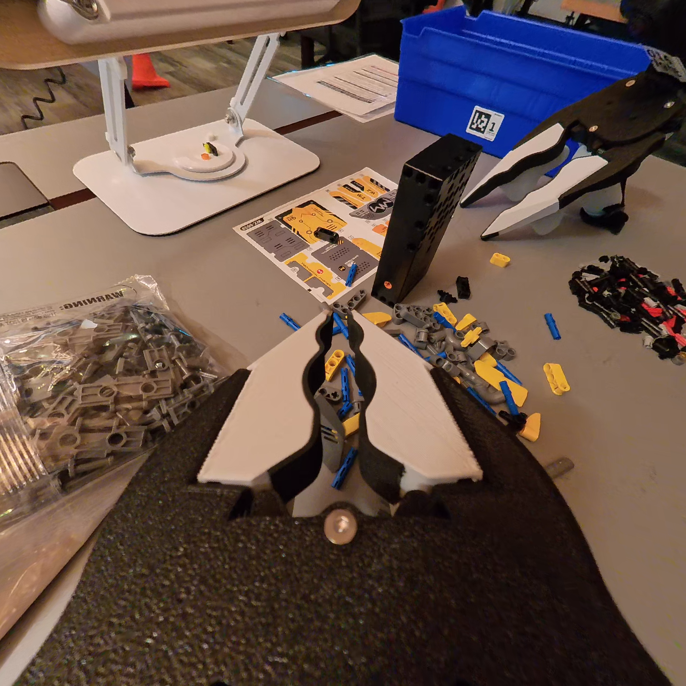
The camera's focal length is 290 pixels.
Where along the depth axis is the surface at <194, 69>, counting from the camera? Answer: 94.4 in.
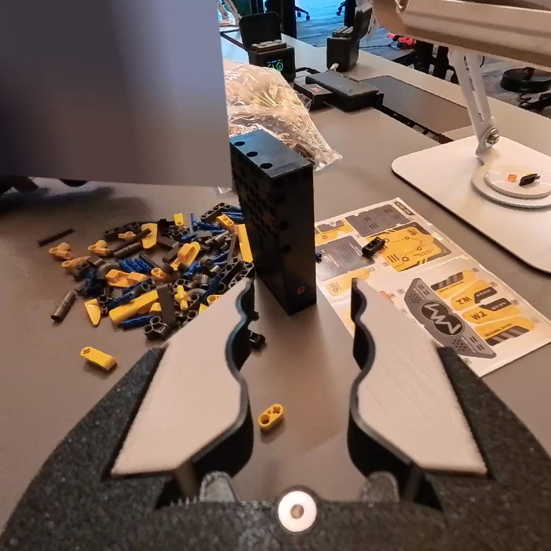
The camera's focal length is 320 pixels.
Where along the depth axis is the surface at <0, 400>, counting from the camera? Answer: 8.1 in.
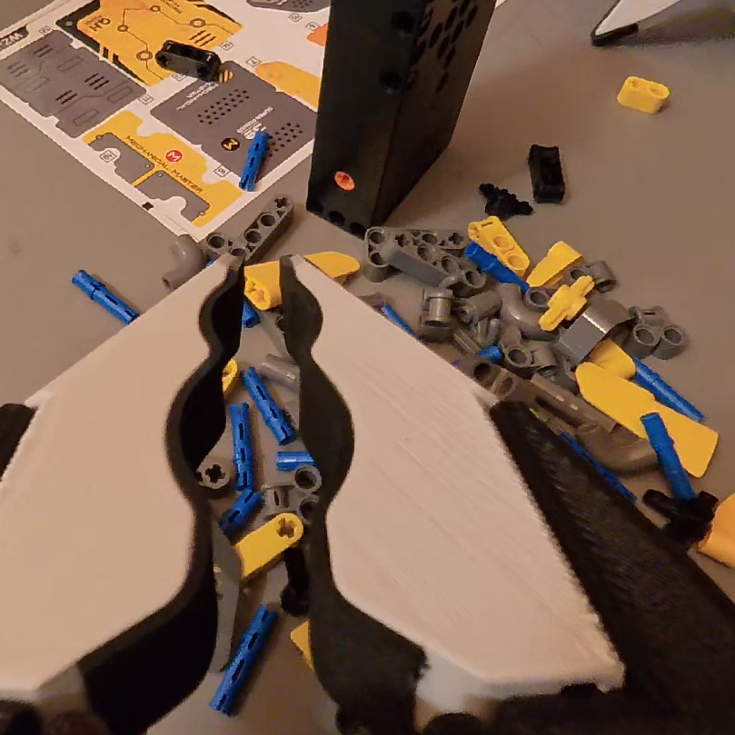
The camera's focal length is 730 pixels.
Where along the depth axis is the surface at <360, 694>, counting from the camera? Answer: 3.0 in.
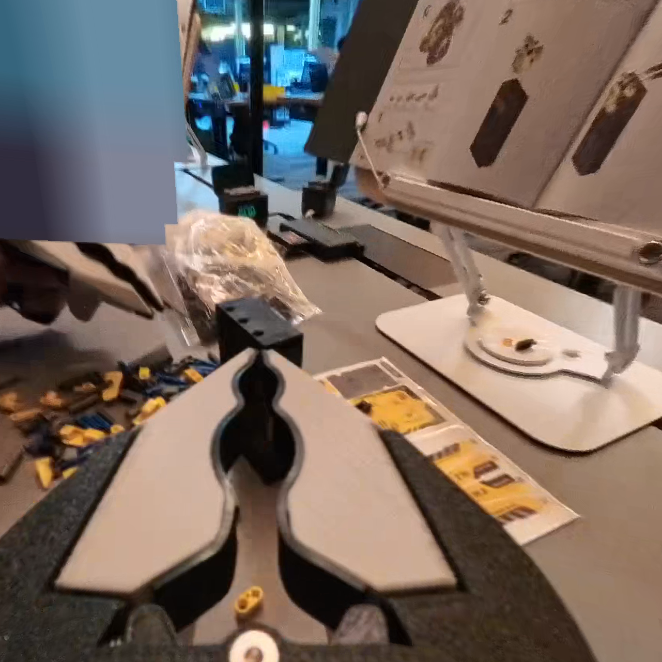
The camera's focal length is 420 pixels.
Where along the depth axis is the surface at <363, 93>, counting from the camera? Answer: 16.8 in.
